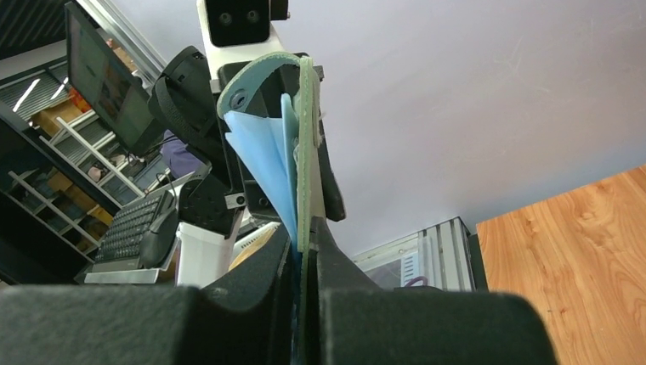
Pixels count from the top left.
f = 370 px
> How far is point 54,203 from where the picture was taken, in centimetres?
Roughly 401.2 centimetres.
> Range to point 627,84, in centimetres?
Depth: 53.3 centimetres.
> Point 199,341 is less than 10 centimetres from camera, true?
Yes.
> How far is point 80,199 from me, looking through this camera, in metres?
It's roughly 4.089 metres from the lens.
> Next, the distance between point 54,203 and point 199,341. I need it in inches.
The distance is about 195.4 inches.
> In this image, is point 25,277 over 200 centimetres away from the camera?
Yes.
